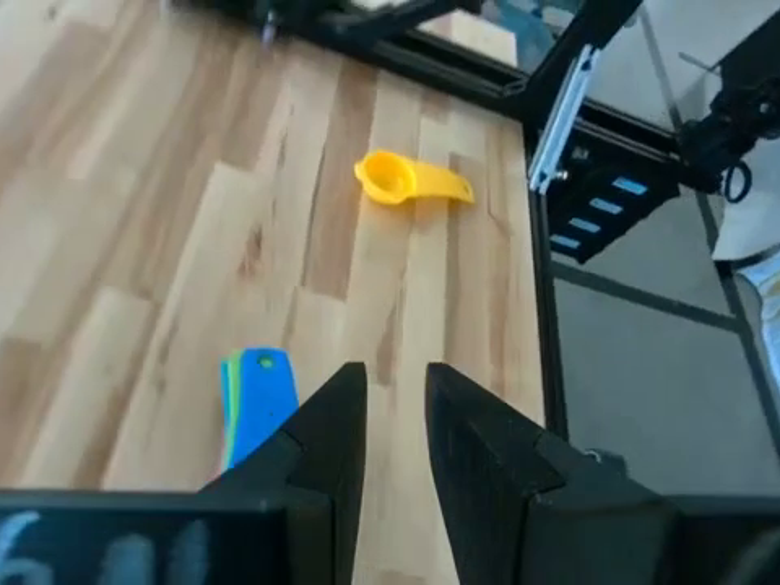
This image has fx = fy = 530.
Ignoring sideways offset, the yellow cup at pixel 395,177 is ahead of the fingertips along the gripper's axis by 410 millimetres.
